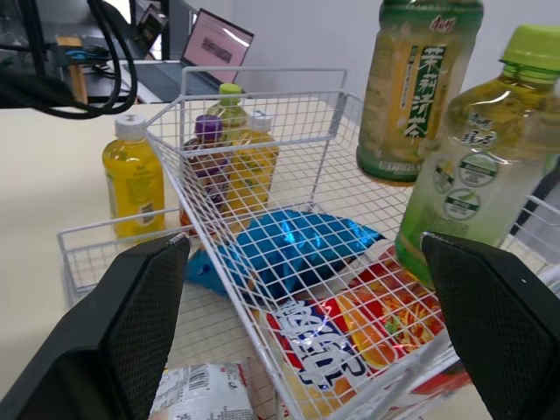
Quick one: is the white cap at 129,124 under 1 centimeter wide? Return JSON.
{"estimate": false}
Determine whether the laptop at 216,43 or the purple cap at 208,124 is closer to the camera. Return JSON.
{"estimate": "purple cap"}
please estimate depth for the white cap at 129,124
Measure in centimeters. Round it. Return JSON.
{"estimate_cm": 33}
